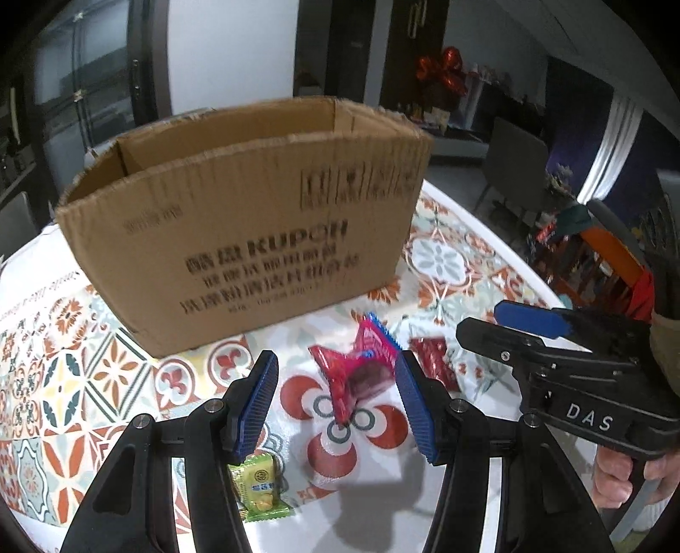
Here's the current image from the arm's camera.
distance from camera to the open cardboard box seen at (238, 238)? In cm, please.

13.4 cm

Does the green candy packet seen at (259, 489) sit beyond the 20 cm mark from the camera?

No

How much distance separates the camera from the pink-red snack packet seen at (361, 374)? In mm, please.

169 mm

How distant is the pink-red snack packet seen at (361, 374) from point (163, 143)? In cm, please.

25.9 cm

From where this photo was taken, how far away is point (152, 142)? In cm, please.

16.5 cm

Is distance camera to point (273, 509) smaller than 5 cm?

No

